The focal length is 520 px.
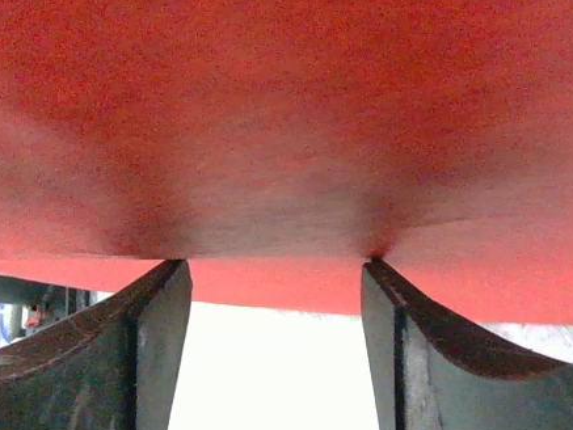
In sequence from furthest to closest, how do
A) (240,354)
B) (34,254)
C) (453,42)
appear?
1. (240,354)
2. (34,254)
3. (453,42)

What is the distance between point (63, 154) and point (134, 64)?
0.03m

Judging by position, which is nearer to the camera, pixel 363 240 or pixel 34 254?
pixel 363 240

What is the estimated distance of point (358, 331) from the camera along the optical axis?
28.4 centimetres

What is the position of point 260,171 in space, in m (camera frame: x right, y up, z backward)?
(-0.005, 0.008, -0.090)

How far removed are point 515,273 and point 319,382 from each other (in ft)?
0.57

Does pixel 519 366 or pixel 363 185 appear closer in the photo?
pixel 519 366

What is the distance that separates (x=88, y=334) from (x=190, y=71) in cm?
5.0

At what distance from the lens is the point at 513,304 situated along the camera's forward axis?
0.18 meters

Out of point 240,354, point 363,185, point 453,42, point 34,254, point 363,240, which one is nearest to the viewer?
point 453,42

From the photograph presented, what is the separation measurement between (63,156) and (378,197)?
2.22 inches

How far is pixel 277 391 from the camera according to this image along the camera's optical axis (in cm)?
30.7

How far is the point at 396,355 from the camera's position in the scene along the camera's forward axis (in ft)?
0.32

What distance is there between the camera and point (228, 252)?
0.14 metres

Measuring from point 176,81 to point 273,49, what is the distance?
0.56 inches

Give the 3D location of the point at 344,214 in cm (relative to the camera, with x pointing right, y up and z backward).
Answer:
(1.2, 0.0, -10.8)

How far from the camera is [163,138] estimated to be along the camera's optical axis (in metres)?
0.08

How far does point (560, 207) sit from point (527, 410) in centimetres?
5.9

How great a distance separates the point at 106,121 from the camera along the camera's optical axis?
0.07 m

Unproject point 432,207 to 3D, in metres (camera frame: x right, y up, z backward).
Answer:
(0.028, 0.001, -0.100)

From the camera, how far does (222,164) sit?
0.09 metres

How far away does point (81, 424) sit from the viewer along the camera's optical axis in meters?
0.07

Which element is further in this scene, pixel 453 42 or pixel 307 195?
pixel 307 195
